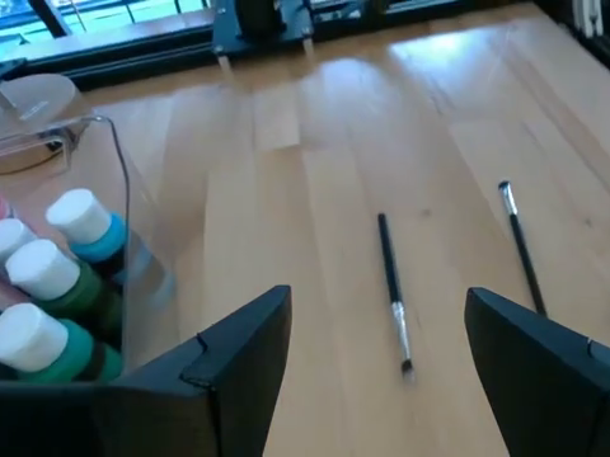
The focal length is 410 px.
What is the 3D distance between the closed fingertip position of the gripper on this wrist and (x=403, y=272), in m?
0.20

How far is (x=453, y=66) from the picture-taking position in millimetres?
445

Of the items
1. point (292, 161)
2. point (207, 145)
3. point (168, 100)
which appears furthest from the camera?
point (168, 100)

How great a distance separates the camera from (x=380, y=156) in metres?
0.38

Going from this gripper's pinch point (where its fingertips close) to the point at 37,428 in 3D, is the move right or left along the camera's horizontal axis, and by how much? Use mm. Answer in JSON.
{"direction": "left", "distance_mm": 43}

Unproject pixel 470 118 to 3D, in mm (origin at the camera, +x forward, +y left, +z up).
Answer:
(388, -161, 107)

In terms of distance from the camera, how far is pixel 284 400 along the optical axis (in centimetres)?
25.7

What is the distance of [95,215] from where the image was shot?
0.25m

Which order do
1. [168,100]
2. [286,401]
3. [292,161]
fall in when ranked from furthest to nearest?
[168,100], [292,161], [286,401]

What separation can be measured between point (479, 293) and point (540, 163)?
0.30 metres

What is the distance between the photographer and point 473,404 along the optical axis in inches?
9.15

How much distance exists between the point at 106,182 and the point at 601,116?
0.48m

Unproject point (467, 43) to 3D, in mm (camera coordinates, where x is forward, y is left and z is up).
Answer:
(470, -191, 218)

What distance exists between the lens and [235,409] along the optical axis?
69 mm

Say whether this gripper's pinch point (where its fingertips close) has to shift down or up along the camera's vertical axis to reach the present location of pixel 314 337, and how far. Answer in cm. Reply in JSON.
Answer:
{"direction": "down", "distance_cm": 5.4}

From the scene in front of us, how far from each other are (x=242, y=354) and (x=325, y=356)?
0.21 m

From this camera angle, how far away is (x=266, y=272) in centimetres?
32.0

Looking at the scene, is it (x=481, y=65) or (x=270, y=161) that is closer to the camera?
(x=270, y=161)

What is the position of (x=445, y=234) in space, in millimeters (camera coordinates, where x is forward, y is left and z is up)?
(310, -109, -4)

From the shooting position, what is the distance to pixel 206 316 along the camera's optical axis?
0.30 metres

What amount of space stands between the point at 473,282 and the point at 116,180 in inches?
13.63

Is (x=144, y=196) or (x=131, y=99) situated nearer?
(x=144, y=196)

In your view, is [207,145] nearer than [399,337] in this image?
No

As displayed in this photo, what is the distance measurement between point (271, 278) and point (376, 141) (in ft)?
0.56

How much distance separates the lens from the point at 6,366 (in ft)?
0.70

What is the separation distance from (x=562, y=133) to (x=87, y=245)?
389 mm

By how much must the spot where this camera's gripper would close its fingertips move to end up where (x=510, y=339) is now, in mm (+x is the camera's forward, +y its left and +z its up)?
(-29, -22, -2)
